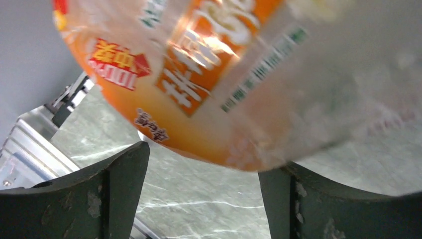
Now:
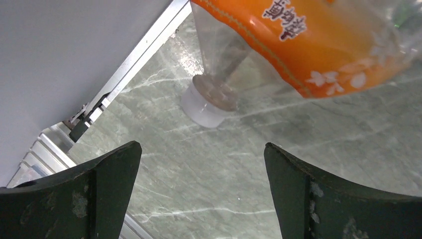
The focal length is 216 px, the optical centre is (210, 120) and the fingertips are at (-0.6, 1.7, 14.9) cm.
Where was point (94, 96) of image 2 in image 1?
[77, 78]
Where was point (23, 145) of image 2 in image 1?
[0, 131]
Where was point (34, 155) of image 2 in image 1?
[15, 142]
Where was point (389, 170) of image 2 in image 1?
[415, 168]
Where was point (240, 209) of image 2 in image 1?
[240, 203]
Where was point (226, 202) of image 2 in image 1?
[225, 196]
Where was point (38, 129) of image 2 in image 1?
[15, 114]
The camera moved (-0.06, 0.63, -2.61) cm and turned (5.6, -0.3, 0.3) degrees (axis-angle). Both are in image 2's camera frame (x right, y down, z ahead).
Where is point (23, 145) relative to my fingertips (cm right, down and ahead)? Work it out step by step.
In image 1: (0, 131)
Lens distortion: small
Corrected for the turn = (0, 131) rotated by (-5.6, 0.3, -0.3) degrees = (0, 153)
Parallax in x = 0 - 23 = -23 px
Pixels from centre = 0 - 210 = -210 px
Depth = (focal length * move right - pixels from centre * move ahead) / parallax = (216 * (-0.06) - (-210) * (-2.61)) / (-23) = (-12.96 - 548.1) / (-23) = -561.06 / (-23) = 24.4 cm
Right of the camera ≈ -21.5 cm
Down from the camera ≈ 2.8 cm
From the fingertips = (right, down, depth) - fingertips = (-21.5, 2.8, 24.4) - (-0.6, 1.7, 14.9) = (-20.9, 1.1, 9.5) cm
Between the fingers? no
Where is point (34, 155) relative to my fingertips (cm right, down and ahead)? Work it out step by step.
In image 1: (15, 142)
Lens distortion: small
Corrected for the turn = (15, 142) rotated by (-5.6, 0.3, -0.3) degrees = (14, 164)
Parallax in x = 14 - 34 = -20 px
Pixels from centre = 14 - 210 = -196 px
Depth = (focal length * move right - pixels from centre * move ahead) / parallax = (216 * (-0.06) - (-196) * (-2.61)) / (-20) = (-12.96 - 511.56) / (-20) = -524.52 / (-20) = 26.2 cm
Right of the camera ≈ -21.8 cm
Down from the camera ≈ 4.2 cm
From the fingertips = (right, down, depth) - fingertips = (-21.8, 4.2, 26.2) - (-0.6, 1.7, 14.9) = (-21.2, 2.5, 11.3) cm
Between the fingers? no
